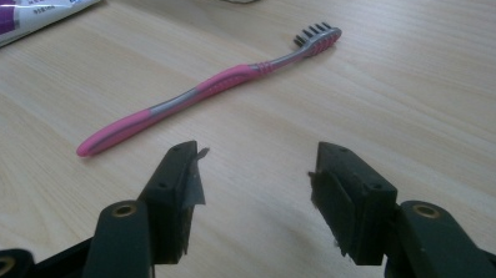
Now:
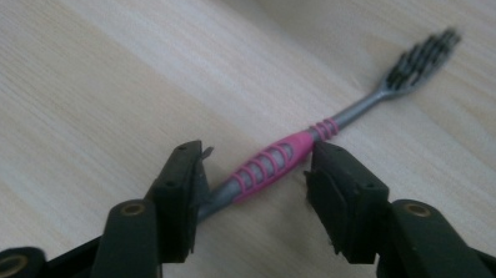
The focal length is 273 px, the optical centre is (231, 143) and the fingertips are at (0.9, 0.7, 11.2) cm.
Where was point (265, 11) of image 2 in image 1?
[218, 26]
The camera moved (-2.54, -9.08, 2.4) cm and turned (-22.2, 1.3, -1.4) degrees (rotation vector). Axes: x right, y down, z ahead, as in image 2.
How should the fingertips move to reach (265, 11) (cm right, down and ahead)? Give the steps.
In image 1: (218, 26)
Lens distortion: small
Corrected for the turn = (218, 26) rotated by (22.2, -1.3, 1.4) degrees = (212, -135)
Parallax in y = -135 - 11 = -146 px
Pixels from centre = -135 - 143 = -278 px
Depth = (focal length · move down - pixels from centre · move ahead) / parallax = (273 · (-9.08) - (-278) · 2.4) / (-146) = (-2478.84 - (-667.2)) / (-146) = -1811.64 / (-146) = 12.4 cm
Right of the camera = (x - centre x) · depth / focal length = (265 - 231) · 12.4 / 273 = 1.5 cm
Down from the camera = (y - centre y) · depth / focal length = (11 - 143) · 12.4 / 273 = -6.0 cm
From the fingertips = (right, down, depth) - fingertips = (1.5, -6.0, 12.4) - (0.9, 0.7, 11.2) = (0.6, -6.7, 1.2) cm
Between the fingers? no
